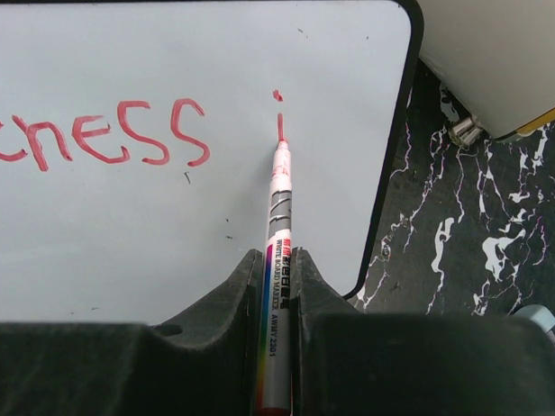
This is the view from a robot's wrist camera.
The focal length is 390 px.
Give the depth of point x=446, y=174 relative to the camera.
roughly 13.9 inches

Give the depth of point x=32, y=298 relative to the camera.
roughly 9.2 inches

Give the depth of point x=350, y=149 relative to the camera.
roughly 7.8 inches

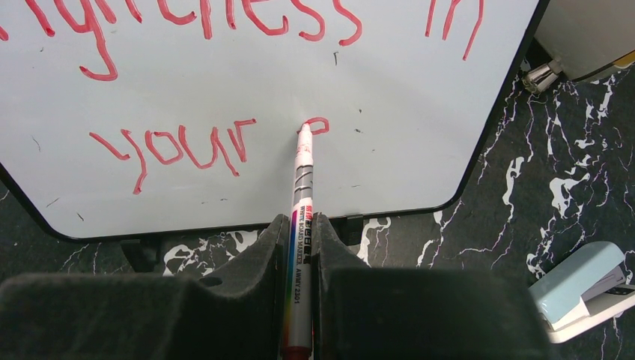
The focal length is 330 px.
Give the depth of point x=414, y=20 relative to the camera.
roughly 6.0 inches

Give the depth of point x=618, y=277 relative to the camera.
roughly 11.1 inches

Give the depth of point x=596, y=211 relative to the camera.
roughly 12.4 inches

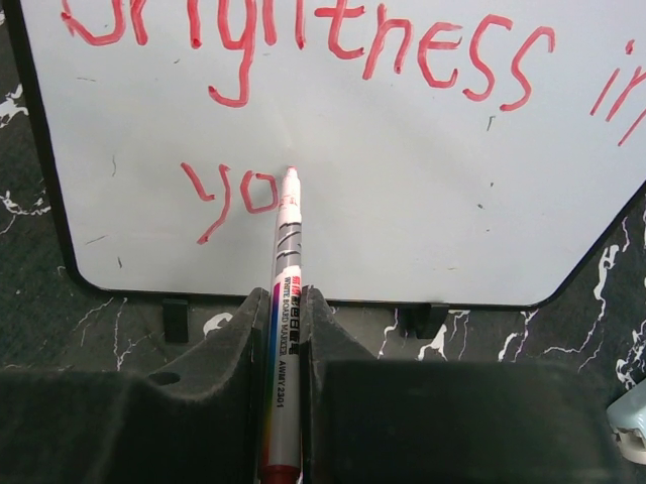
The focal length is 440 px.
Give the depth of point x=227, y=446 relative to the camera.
roughly 2.4 inches

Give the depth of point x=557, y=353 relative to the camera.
roughly 13.1 inches

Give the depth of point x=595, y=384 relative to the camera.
roughly 13.3 inches

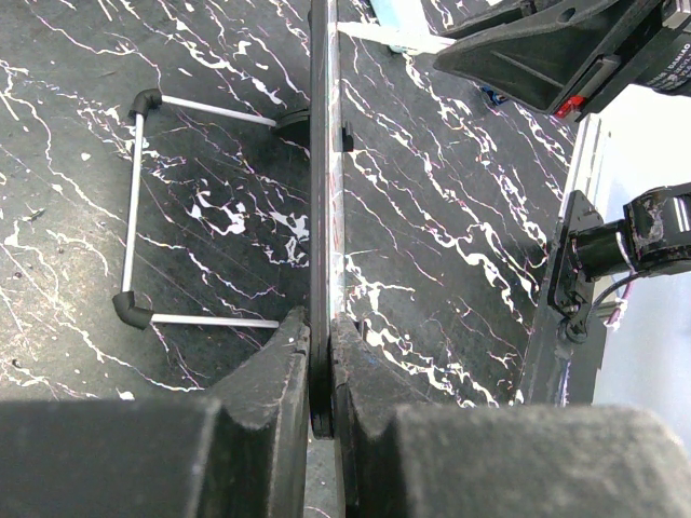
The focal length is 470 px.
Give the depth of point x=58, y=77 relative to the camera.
roughly 11.0 inches

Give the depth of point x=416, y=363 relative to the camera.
roughly 15.5 inches

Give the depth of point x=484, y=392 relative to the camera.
roughly 17.1 inches

